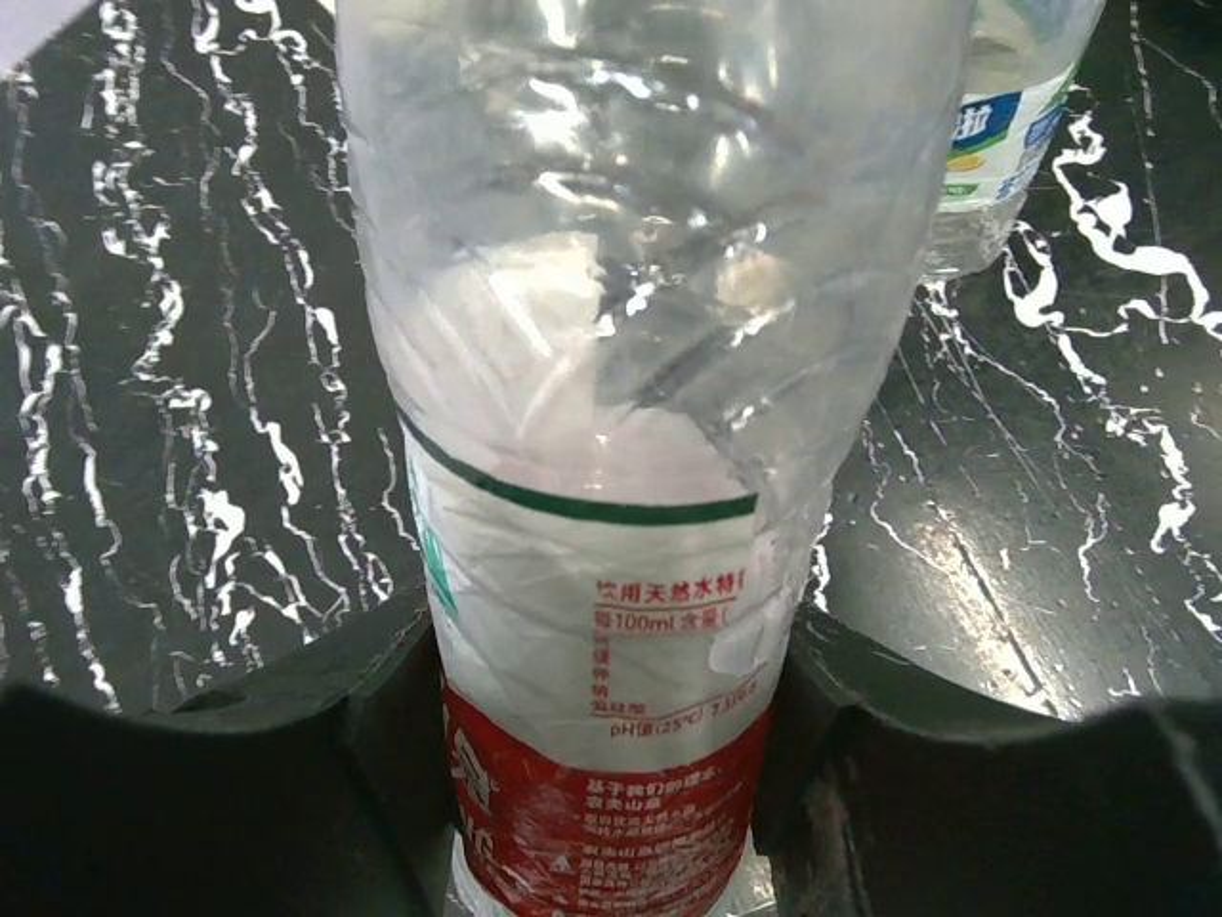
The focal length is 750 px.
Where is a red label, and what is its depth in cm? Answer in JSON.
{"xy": [562, 839], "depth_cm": 8.9}
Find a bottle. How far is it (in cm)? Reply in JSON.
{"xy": [642, 214], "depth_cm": 6.6}
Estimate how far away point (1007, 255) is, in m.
0.321
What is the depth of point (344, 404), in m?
0.420
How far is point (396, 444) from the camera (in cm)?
40.5
